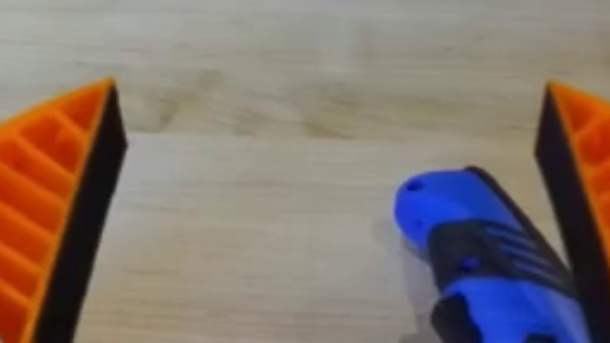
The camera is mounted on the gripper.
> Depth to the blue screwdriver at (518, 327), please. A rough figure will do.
Looks like 29 cm.
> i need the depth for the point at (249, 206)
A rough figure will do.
Around 38 cm.
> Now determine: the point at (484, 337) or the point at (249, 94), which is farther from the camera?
Looks like the point at (249, 94).
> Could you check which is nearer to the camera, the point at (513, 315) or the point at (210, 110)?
The point at (513, 315) is closest.
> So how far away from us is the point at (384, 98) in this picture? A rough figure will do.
Approximately 42 cm.
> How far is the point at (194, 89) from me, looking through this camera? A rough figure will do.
Roughly 43 cm.
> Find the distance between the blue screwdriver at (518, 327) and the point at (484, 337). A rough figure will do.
That's roughly 1 cm.
